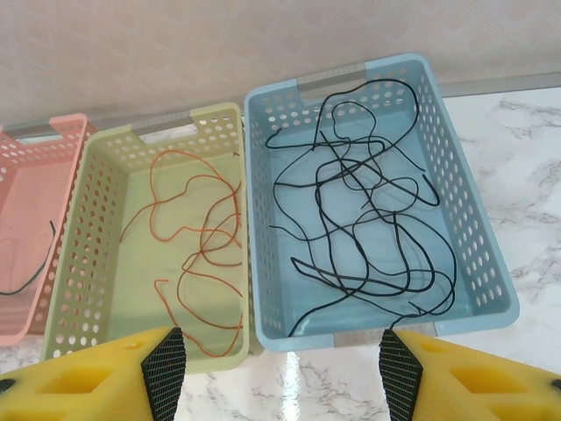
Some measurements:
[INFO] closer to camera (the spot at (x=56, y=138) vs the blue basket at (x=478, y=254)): The blue basket at (x=478, y=254).
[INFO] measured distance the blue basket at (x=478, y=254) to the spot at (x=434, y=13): 0.27 m.
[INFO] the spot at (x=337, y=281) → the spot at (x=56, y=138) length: 0.46 m.
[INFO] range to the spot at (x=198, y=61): 0.47 m.
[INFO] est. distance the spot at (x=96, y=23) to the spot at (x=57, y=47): 0.08 m.
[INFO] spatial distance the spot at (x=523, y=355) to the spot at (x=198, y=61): 0.50 m.
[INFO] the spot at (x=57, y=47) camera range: 0.46 m.
